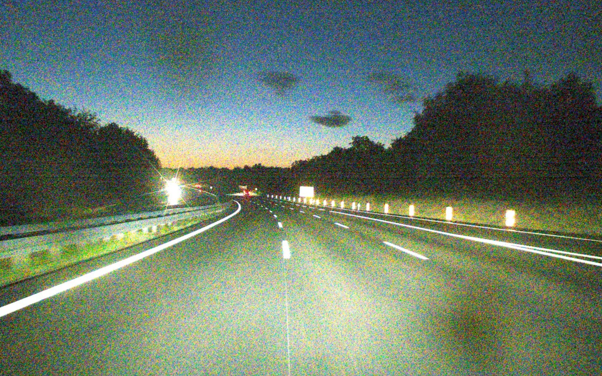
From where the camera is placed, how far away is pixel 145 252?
17.4 metres

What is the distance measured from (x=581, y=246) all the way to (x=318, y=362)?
667 inches

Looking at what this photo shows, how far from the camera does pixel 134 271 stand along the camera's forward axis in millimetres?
12966

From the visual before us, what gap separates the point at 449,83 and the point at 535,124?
2313cm

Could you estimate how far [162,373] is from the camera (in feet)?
18.0

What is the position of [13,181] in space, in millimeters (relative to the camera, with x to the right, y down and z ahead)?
(-32750, -649, 70243)

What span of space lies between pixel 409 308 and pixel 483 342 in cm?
211

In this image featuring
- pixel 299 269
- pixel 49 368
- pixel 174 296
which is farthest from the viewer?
pixel 299 269

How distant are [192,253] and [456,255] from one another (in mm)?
7500

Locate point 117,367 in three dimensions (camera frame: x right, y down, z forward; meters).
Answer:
(-1.69, 1.58, 5.64)

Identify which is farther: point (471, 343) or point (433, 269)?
point (433, 269)

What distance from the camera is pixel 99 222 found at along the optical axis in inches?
700

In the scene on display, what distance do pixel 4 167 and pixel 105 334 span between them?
67755 millimetres

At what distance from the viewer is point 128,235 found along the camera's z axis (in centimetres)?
2151

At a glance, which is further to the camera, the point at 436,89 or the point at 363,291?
the point at 436,89

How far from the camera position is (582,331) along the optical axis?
733 cm

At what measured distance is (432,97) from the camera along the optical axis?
2486 inches

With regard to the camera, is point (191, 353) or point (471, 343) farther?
point (471, 343)

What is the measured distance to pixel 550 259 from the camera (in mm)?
15975

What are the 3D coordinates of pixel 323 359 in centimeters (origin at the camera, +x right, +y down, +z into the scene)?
(22, 159, 589)

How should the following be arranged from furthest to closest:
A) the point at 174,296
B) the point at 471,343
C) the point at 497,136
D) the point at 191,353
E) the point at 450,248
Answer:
the point at 497,136 > the point at 450,248 > the point at 174,296 > the point at 471,343 > the point at 191,353

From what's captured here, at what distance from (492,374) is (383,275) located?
7.15 m

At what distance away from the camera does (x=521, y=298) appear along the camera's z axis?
9.73 meters
